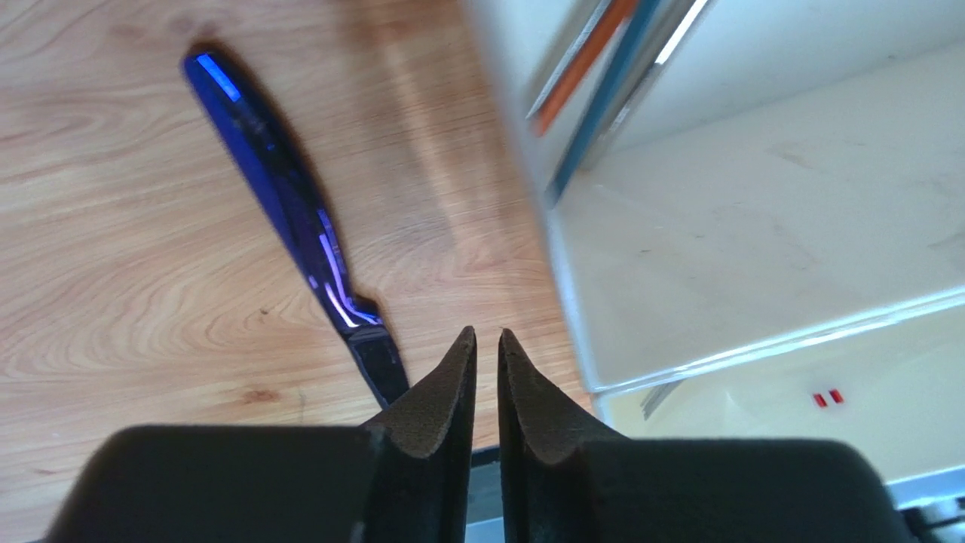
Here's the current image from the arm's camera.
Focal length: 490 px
Query: Estimate how far the chopstick at pixel column 551, row 108 sits to the left or right of the gripper tips. A rough figure will do.
Result: Right by 17 mm
Query: How far forward of the tool tip is the dark knife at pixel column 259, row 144, along the tool axis? A rough figure will do.
Result: 24 mm
Query: How far left or right of the fingertips is the dark knife? A rough figure will do.
Result: Left by 58 mm
Query: Along the direction of approach, how far does the chopstick at pixel column 551, row 108 lie ahead of the tips? A rough figure will do.
Result: 40 mm
